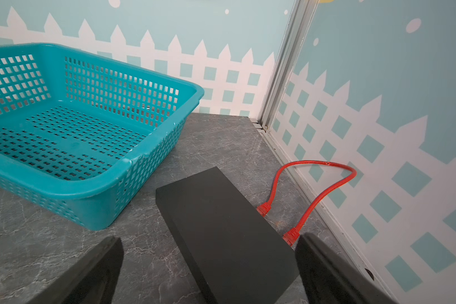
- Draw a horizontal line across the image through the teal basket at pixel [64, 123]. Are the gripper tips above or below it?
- Below
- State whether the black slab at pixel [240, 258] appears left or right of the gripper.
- Right
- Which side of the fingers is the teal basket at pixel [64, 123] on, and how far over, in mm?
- 282 mm to the left
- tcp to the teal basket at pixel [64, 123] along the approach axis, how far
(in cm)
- 27.8 cm
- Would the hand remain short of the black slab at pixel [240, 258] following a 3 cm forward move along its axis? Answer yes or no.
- Yes
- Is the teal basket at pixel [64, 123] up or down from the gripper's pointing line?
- Down
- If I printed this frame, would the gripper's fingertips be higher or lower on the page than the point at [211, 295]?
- Higher
